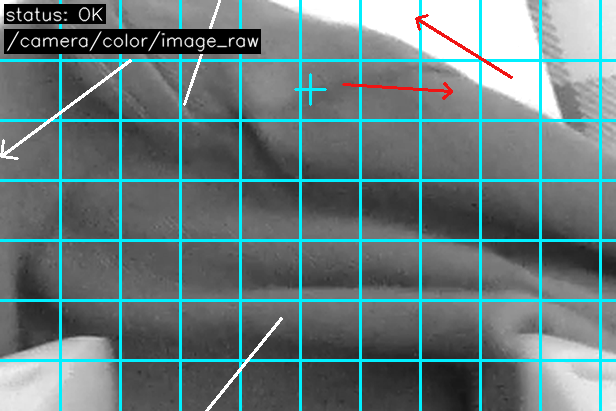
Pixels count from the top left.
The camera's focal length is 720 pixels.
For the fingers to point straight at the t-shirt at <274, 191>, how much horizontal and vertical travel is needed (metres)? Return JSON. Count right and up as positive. {"right_m": -0.004, "up_m": 0.016}
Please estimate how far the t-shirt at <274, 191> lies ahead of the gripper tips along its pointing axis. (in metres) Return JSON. {"answer_m": 0.019}
